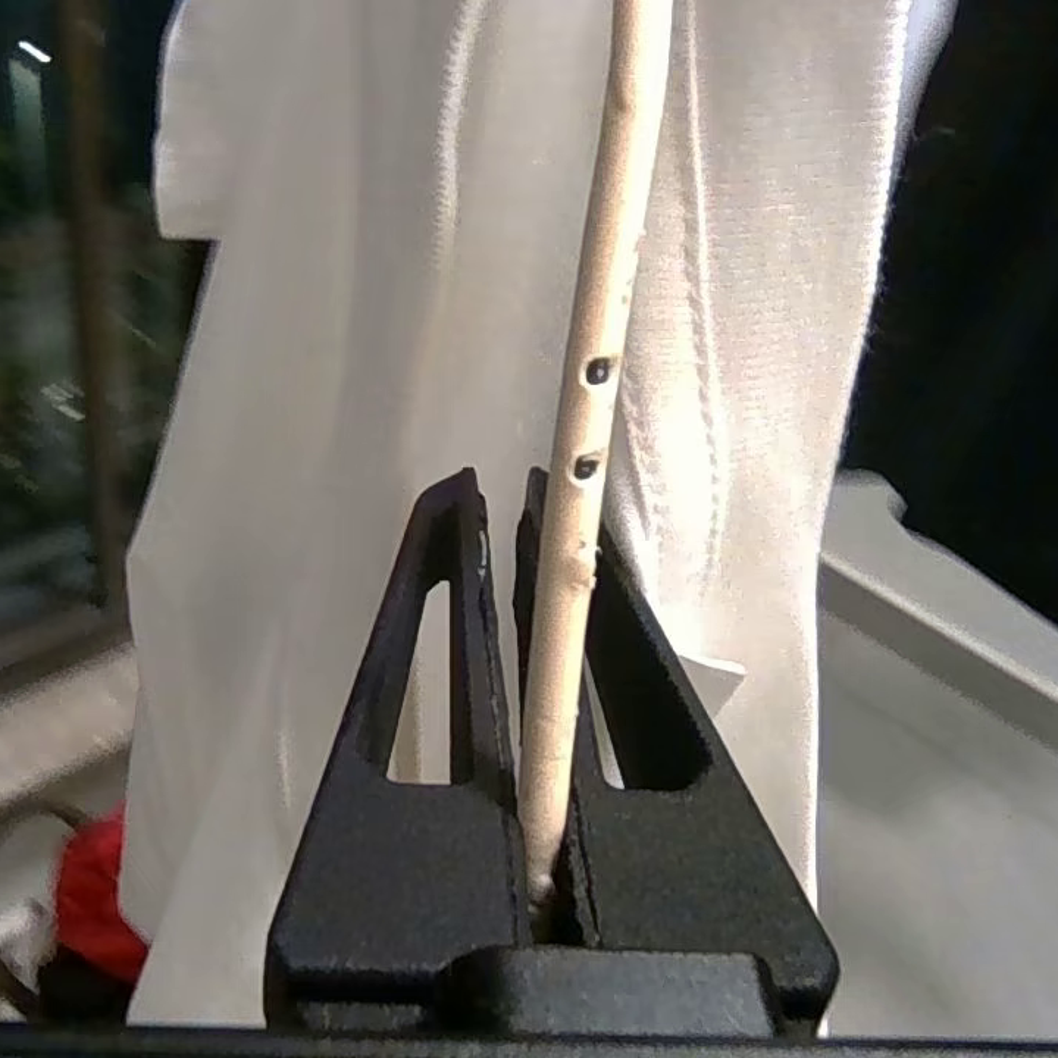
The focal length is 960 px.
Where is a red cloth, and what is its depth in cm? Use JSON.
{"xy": [97, 935], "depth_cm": 62.2}
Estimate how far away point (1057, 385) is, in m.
0.654
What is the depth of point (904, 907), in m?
1.111
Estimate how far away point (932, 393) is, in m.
0.711
